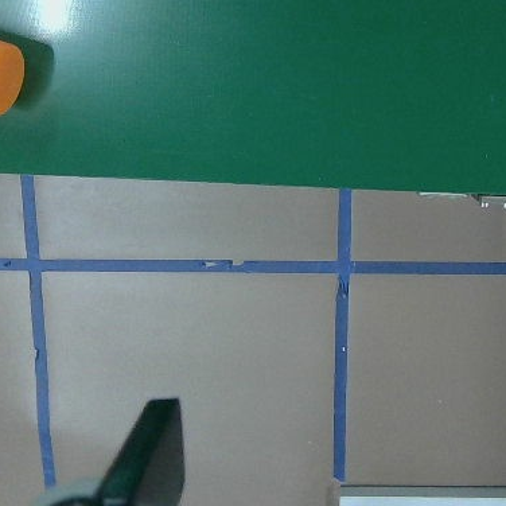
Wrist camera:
- How much higher or lower than the tool line is the green tray at column 424, row 71, as seen by the wrist camera?
1: down: 101 mm
2: up: 101 mm
- 2: up: 101 mm
- Relative to the hand, does the green tray at column 424, row 71 fall on the left or right?
1: left
2: right
- 2: right
